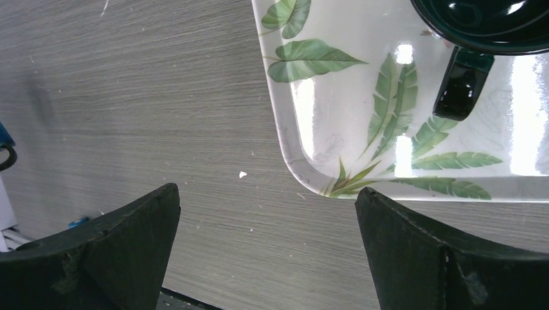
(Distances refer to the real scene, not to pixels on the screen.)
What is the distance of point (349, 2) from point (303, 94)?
74 millimetres

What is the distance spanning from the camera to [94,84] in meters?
0.374

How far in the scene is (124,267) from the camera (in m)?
0.093

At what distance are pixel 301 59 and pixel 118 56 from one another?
0.226m

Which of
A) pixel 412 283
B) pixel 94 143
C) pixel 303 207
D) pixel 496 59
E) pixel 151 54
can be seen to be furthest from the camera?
pixel 94 143

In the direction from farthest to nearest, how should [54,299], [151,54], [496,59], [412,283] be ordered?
[151,54] > [496,59] > [412,283] > [54,299]

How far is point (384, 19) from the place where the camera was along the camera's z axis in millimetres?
204

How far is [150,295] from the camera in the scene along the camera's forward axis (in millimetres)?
113

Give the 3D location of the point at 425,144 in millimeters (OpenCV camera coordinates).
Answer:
(108, -8, 215)

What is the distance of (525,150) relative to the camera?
189 mm

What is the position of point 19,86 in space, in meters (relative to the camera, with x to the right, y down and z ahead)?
(-0.393, -0.105, 0.460)

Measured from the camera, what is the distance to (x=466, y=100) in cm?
13.6

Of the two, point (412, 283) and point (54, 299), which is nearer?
point (54, 299)

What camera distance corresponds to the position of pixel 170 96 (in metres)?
0.321

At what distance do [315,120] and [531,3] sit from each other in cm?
14.7

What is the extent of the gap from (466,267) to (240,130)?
0.244 metres

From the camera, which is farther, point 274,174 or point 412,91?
point 274,174

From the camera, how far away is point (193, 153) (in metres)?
0.329

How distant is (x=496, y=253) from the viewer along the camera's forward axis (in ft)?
0.211

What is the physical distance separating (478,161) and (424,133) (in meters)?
0.039

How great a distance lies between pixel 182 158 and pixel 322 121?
0.570 ft

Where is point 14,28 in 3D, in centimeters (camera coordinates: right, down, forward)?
(-36.8, -17.9, 42.2)

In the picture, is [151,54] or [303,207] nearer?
[303,207]
